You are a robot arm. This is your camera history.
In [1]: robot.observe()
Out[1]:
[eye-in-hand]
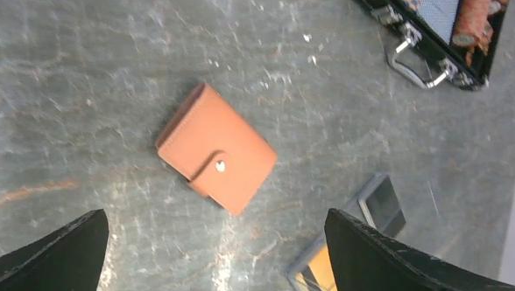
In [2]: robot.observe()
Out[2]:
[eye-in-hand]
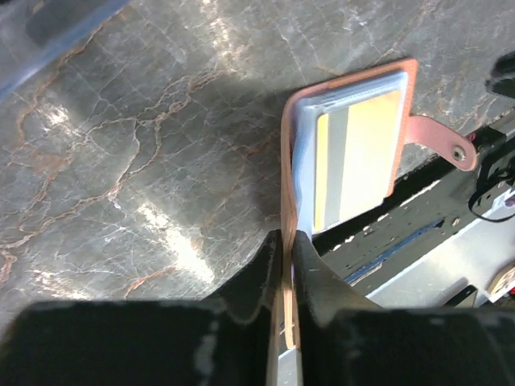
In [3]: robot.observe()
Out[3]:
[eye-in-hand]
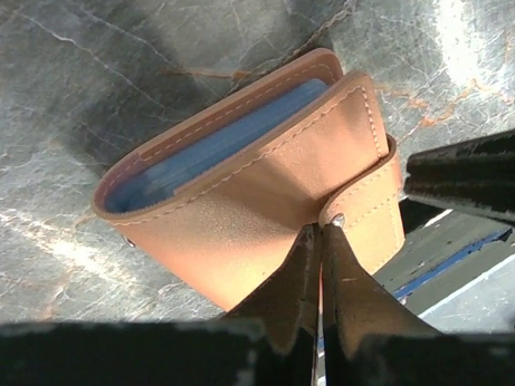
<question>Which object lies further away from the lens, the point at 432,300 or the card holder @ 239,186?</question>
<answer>The point at 432,300</answer>
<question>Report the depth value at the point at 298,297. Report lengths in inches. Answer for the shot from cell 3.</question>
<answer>Approximately 4 inches</answer>
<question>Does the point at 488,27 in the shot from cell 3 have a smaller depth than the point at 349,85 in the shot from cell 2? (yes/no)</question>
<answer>Yes</answer>
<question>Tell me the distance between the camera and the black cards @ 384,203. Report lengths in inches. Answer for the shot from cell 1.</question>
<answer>Approximately 20 inches</answer>
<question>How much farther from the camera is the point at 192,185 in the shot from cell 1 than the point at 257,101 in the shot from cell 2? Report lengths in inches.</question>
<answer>6 inches</answer>
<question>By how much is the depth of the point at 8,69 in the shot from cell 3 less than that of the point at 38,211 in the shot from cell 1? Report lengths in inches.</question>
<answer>6 inches</answer>
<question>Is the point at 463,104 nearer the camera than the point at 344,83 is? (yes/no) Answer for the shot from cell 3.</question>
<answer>No</answer>
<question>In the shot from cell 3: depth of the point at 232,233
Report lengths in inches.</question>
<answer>Approximately 5 inches</answer>
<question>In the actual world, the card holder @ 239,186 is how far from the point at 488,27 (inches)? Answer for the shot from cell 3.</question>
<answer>Approximately 4 inches</answer>
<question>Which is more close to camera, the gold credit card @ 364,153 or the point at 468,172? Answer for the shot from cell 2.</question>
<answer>The gold credit card @ 364,153</answer>
